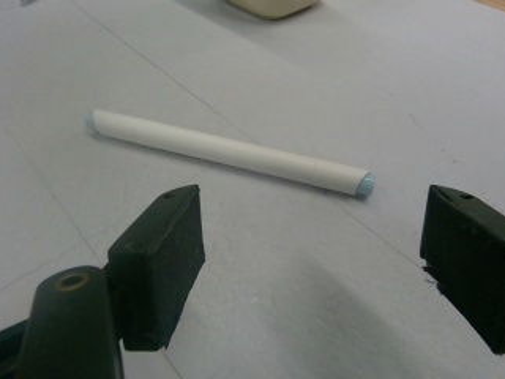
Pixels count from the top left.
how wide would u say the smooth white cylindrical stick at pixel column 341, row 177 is roughly 1.2 cm
